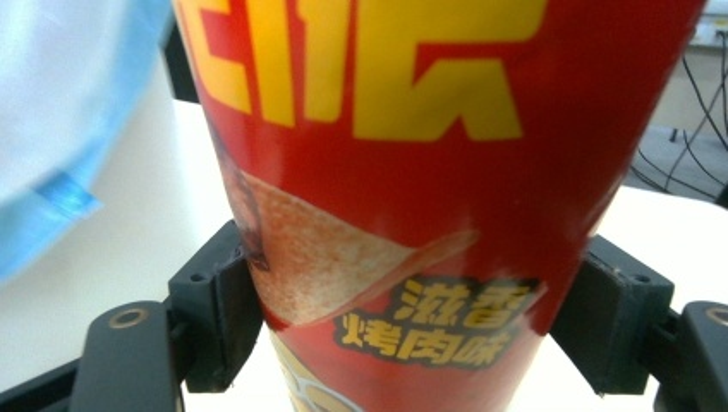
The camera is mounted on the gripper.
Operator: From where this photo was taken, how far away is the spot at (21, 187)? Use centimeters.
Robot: around 13.4 centimeters
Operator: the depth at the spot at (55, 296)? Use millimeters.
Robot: around 177 millimeters
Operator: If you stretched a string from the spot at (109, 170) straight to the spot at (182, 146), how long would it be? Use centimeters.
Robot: around 5.3 centimeters
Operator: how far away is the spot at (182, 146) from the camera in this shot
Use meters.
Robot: around 0.221 meters
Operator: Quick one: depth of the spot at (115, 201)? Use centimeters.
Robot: around 18.2 centimeters
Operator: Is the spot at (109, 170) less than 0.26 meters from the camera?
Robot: yep
